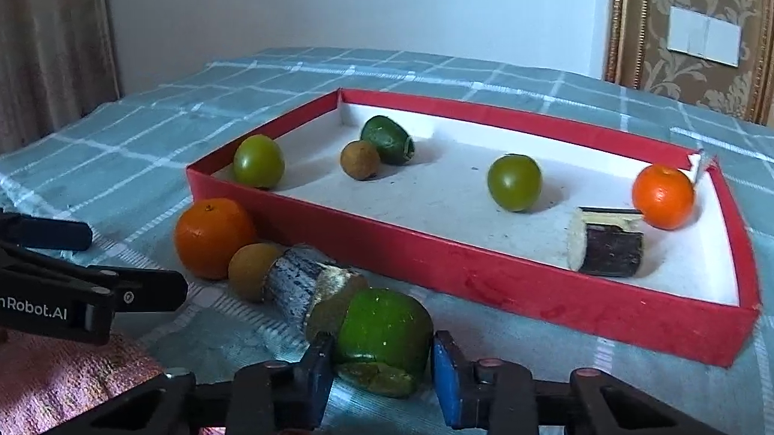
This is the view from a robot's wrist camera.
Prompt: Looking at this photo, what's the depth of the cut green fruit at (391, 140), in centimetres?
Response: About 31 cm

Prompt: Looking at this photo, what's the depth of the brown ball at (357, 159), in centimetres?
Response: About 29 cm

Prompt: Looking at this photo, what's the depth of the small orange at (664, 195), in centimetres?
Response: About 23 cm

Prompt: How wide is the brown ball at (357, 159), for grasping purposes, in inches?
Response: About 1 in

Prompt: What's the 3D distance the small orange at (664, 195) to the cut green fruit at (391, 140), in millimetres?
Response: About 187 mm

